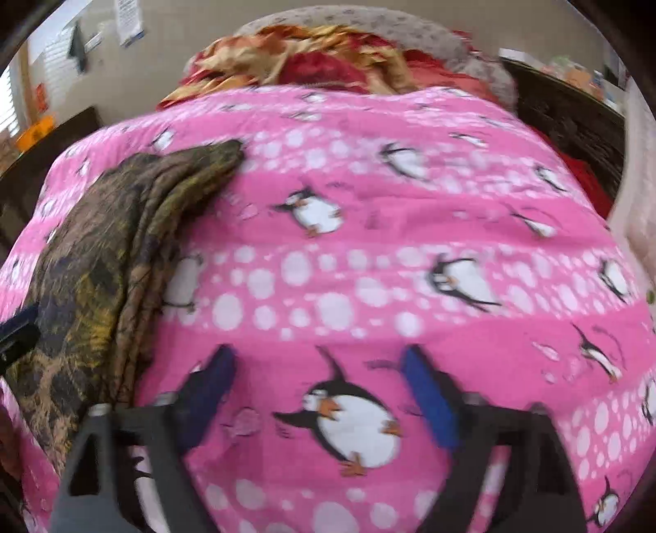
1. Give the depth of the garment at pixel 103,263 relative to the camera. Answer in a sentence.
The range from the camera to the garment at pixel 103,263 is 11.1 centimetres.
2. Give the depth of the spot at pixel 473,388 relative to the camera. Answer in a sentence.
The range from the camera to the spot at pixel 473,388 is 9.3 centimetres.
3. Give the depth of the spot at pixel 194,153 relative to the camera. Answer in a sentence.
The range from the camera to the spot at pixel 194,153 is 18.4 centimetres.
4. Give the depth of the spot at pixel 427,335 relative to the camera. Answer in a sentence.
The range from the camera to the spot at pixel 427,335 is 11.9 centimetres.
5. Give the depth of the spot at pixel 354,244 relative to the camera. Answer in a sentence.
The range from the camera to the spot at pixel 354,244 is 15.9 centimetres.
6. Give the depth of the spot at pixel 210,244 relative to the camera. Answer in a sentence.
The range from the camera to the spot at pixel 210,244 is 15.9 centimetres.
